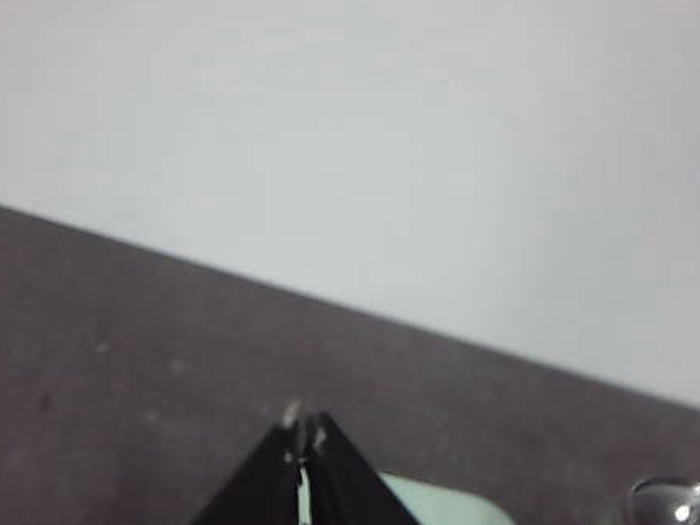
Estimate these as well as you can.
[request] Need depth of the point at (x=531, y=282) from the camera.
[reply] 34.3 inches
[request] Can you tell me whether the point at (x=23, y=187) or the point at (x=117, y=462) is closer to the camera?
[reply] the point at (x=117, y=462)
[request] Which one is farther, camera-wise: the point at (x=254, y=309) or the point at (x=125, y=325)?
[reply] the point at (x=254, y=309)
[request] Not the pixel distance, the real one: how far is the point at (x=254, y=309) from the point at (x=531, y=282)?
[reply] 13.1 inches
[request] how far the point at (x=23, y=187) from the point at (x=390, y=20)
[reply] 15.5 inches
[request] Quick one: depth of the point at (x=390, y=20)?
[reply] 27.6 inches
[request] How far away does the point at (x=359, y=199) sit from the point where this was shot?
[reply] 30.8 inches
